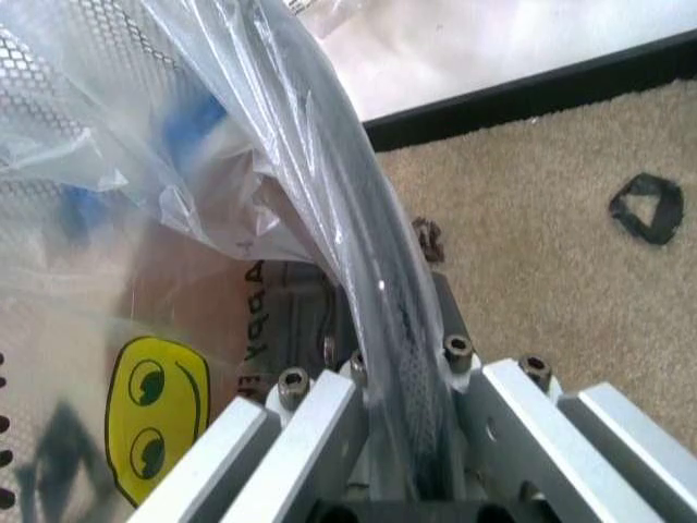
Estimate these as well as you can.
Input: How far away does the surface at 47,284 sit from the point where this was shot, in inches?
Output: ~6.8 in.
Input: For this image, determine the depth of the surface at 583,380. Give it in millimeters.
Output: ~345 mm.
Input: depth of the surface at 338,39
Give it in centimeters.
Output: ~46.9 cm.
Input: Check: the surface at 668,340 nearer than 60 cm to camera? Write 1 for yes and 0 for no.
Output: 1
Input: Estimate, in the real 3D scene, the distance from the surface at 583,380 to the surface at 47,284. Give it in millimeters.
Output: ~425 mm.
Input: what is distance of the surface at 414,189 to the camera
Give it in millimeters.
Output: ~524 mm.
